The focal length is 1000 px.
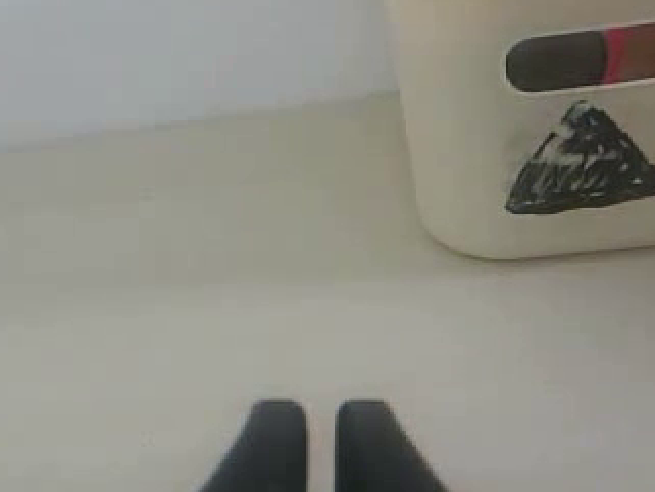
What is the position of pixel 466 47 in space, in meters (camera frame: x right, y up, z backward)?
(0.058, 0.083, -0.422)

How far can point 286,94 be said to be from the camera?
0.678m

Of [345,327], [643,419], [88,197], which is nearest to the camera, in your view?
[643,419]

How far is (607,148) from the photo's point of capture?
1.461 ft

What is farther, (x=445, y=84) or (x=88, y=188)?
(x=88, y=188)

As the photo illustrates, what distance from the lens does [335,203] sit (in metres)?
0.568

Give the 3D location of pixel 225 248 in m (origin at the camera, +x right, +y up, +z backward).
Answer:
(-0.055, -0.001, -0.542)

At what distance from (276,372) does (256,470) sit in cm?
34.5

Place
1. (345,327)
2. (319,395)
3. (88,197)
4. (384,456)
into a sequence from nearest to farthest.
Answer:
(384,456), (319,395), (345,327), (88,197)

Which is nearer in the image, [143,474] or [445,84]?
[143,474]

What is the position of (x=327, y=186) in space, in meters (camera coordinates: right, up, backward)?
(0.000, 0.035, -0.586)

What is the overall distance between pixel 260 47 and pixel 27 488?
13.83 inches

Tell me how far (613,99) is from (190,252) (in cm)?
23.5

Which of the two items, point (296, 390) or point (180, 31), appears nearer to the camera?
point (296, 390)

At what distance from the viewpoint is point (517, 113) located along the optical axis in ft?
1.434

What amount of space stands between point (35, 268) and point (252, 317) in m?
0.142

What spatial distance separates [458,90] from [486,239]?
0.081m

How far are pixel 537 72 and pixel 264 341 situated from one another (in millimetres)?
171

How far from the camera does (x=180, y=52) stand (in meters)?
0.656

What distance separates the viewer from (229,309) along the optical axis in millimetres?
489

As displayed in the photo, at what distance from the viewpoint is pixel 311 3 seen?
0.642 metres

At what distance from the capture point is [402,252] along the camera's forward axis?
0.514 m

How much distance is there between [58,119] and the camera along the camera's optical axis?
0.680m
